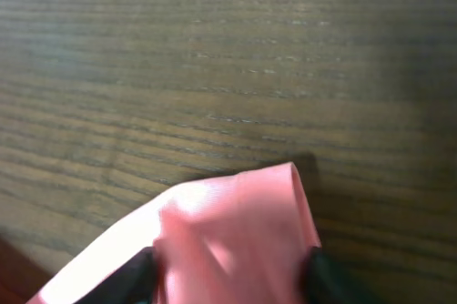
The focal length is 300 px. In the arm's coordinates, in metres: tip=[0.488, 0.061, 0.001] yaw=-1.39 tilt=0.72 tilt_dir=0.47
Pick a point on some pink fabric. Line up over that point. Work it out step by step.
Pink fabric: at (226, 226)
Spot straight below the gripper: (229, 271)
Offset right in the image: about 0.000 m
Offset up in the image: about 0.014 m
Image right, in the arm's axes = (cos(yaw), sin(yaw)) = (cos(-1.39), sin(-1.39)) = (0.180, -0.984)
Image up, in the arm's axes = (-sin(yaw), cos(yaw)) = (0.984, 0.180)
Move = offset right * image right + offset up * image up = 0.000 * (0.180, -0.984) + 0.014 * (0.984, 0.180) = (0.014, 0.003) m
Target = tip + move = (0.488, 0.061) + (0.014, 0.003) = (0.502, 0.064) m
Distance to move = sqrt(0.014^2 + 0.003^2) = 0.014 m
Lined up already (within 0.02 m)? 0.014 < 0.02, so yes
